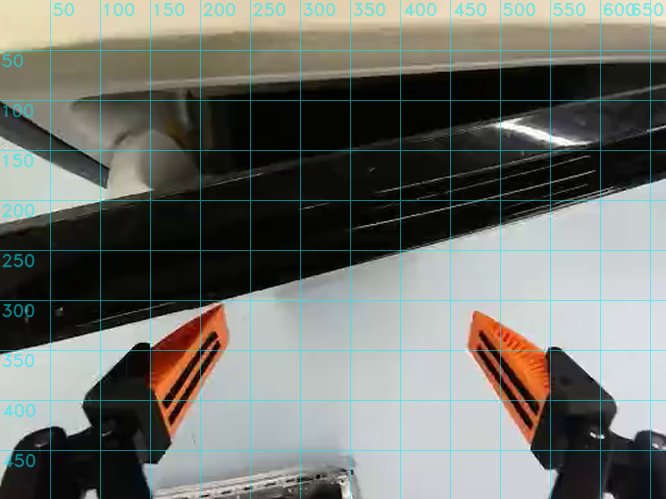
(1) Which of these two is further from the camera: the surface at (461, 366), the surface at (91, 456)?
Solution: the surface at (461, 366)
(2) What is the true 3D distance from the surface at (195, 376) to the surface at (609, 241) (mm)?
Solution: 1317 millimeters
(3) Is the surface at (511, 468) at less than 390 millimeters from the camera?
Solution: no
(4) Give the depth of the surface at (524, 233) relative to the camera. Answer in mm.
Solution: 966 millimeters
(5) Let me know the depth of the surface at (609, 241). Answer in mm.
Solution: 985 millimeters
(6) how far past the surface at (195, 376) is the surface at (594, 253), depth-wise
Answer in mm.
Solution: 828 millimeters
